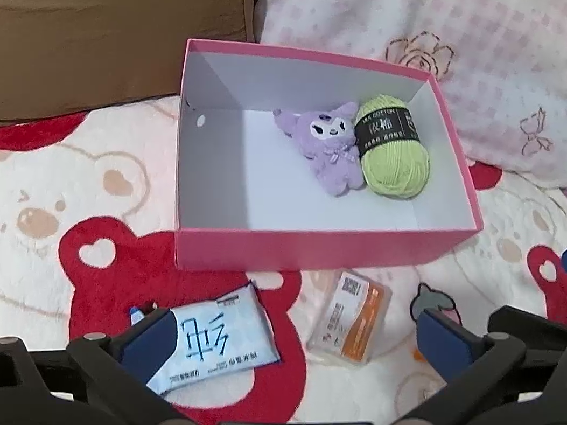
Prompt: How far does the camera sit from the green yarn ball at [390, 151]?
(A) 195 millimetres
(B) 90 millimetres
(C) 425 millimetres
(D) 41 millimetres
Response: C

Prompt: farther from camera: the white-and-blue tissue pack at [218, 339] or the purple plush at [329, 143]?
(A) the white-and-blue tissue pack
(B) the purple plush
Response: B

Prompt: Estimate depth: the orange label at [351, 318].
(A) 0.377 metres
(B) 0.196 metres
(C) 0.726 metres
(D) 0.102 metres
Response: A

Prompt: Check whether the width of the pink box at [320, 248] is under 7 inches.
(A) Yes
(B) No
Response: B

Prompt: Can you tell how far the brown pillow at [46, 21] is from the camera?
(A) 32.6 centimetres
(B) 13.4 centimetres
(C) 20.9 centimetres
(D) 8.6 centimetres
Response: A

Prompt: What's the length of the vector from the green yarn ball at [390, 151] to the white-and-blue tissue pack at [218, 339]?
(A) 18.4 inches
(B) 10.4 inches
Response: B

